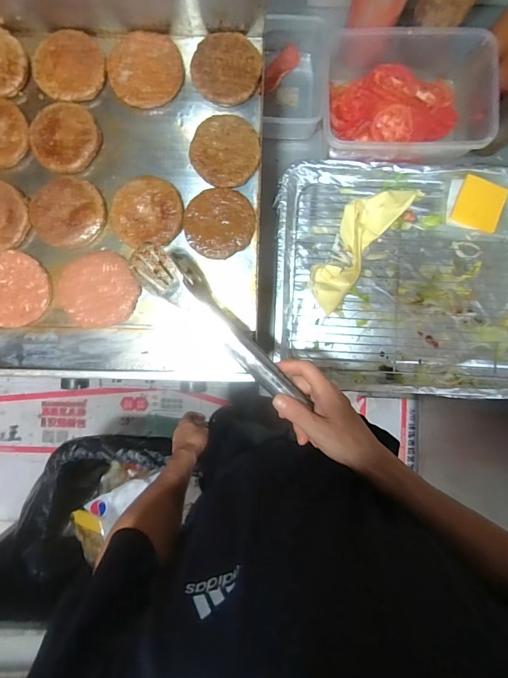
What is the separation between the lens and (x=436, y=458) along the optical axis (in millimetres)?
1275

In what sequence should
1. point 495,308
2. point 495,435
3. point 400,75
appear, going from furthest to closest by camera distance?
point 495,435 → point 495,308 → point 400,75

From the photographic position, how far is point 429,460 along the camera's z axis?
1.311m

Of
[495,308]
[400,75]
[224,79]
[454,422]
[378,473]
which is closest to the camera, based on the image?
[378,473]

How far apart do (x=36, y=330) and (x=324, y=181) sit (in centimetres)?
51.5

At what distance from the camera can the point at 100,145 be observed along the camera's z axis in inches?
19.38

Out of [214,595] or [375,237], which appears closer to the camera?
[214,595]

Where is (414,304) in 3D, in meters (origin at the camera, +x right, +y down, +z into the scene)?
(0.280, -0.062, 0.652)

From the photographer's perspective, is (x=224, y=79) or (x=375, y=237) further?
(x=375, y=237)

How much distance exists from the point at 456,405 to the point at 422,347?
633 millimetres

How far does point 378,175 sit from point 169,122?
35.6cm

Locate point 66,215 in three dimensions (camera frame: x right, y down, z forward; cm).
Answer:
(-24.7, -16.3, 48.5)

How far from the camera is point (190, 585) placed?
0.876 feet

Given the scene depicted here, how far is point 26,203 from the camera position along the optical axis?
48.6cm

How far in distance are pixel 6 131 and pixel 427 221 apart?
2.116ft

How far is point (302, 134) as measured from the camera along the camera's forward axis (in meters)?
0.636

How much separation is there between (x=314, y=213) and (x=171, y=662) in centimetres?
61.1

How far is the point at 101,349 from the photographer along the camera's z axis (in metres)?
0.511

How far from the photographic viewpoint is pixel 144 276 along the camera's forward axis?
15.74 inches

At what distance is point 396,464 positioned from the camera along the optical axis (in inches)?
14.89

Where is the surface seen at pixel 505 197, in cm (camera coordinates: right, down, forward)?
(40.5, -22.9, 59.8)

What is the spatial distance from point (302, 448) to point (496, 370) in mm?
437
